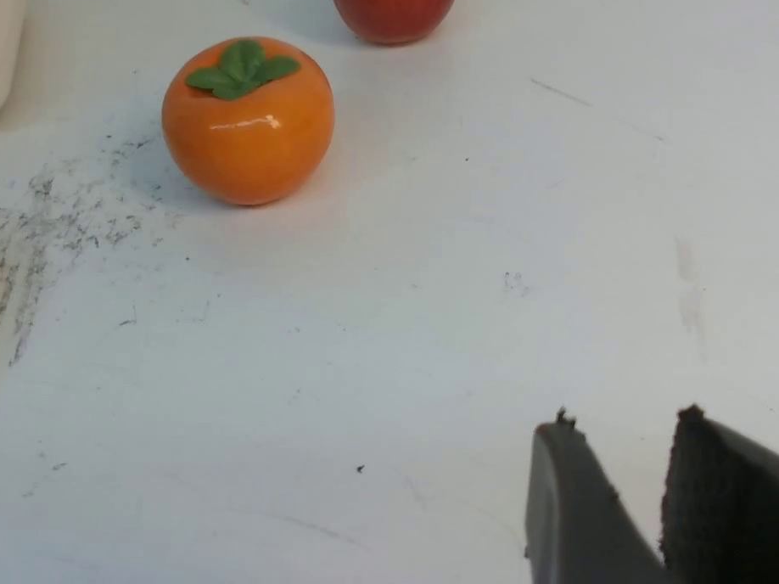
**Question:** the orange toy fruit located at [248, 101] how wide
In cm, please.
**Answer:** 8.2 cm or so.

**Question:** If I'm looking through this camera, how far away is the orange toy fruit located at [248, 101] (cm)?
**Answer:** 34.5 cm or so.

